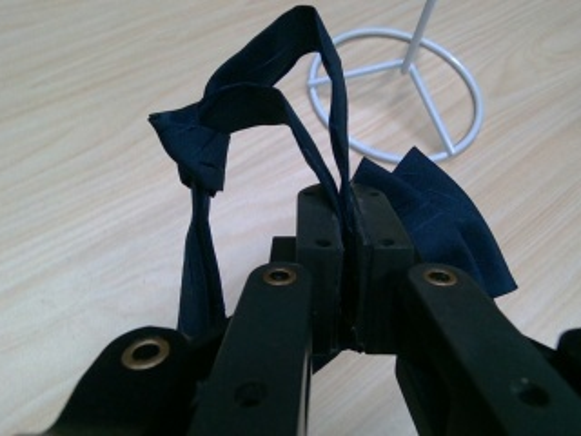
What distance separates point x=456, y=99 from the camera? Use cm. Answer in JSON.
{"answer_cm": 30.7}
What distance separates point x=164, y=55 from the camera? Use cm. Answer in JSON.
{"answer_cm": 30.5}
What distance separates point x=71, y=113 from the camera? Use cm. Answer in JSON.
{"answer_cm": 27.3}
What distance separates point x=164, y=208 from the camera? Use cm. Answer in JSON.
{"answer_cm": 24.5}
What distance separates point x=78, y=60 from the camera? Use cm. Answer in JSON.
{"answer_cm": 29.5}
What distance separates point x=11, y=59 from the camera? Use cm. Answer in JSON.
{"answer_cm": 29.1}
